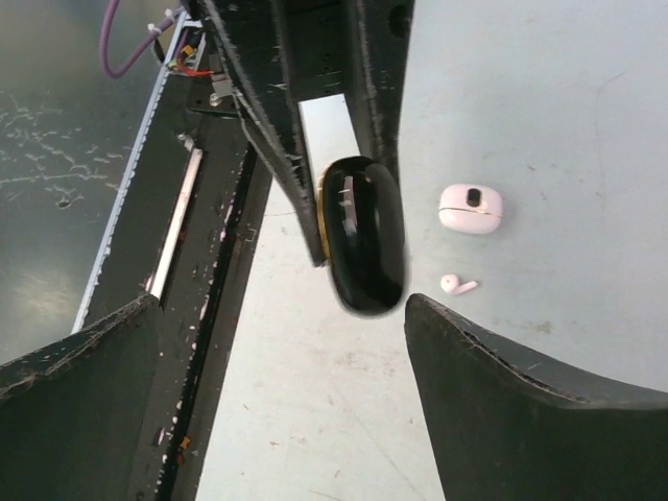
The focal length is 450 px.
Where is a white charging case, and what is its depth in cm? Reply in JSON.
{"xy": [472, 208], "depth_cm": 39.9}
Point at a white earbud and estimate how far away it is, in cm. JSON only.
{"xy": [453, 287], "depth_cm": 39.5}
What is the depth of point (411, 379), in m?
0.386
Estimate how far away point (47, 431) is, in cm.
7.9
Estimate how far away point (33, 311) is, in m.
0.454
